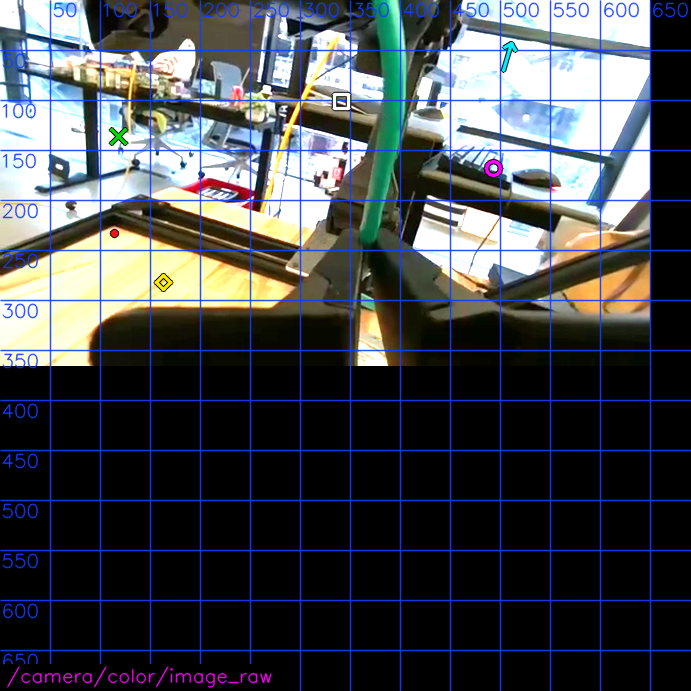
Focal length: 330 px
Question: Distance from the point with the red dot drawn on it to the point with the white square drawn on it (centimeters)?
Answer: The distance is about 57.8 centimeters.

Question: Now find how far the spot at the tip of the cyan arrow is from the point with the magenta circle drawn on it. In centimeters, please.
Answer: About 257.9 centimeters.

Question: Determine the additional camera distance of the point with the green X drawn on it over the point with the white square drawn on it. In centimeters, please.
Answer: About 245.1 centimeters further away.

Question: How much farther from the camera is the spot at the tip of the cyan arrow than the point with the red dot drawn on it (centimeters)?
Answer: 225.0 centimeters, approximately.

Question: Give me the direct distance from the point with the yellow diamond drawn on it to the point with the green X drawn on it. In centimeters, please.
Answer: approx 351.5 centimeters

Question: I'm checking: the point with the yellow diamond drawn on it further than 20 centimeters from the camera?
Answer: yes

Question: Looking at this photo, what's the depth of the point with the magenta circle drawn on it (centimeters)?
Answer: Estimated at 73.0 centimeters.

